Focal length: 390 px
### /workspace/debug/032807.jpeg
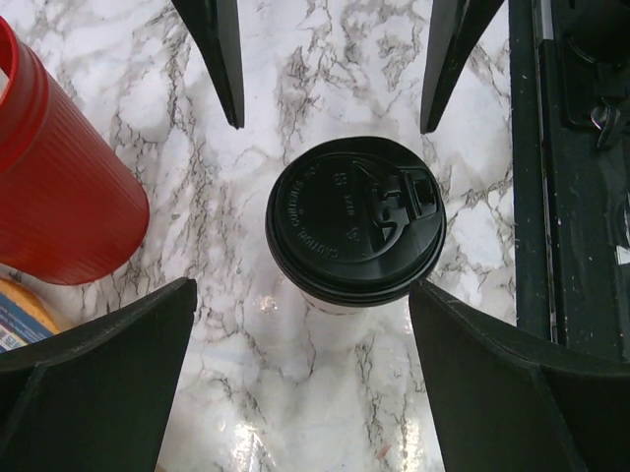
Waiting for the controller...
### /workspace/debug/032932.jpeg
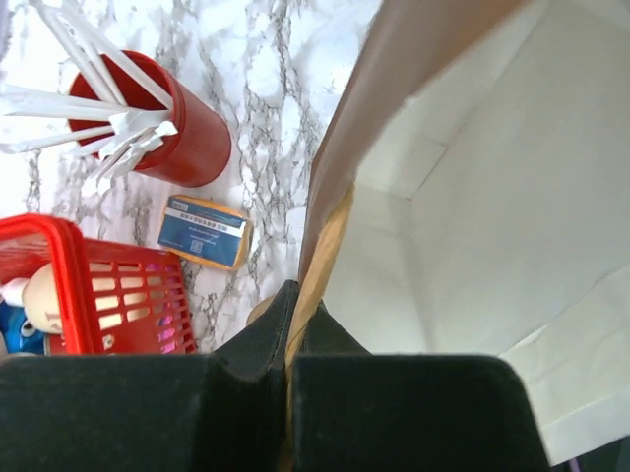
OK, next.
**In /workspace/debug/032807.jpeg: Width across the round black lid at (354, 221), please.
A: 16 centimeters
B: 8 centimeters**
B

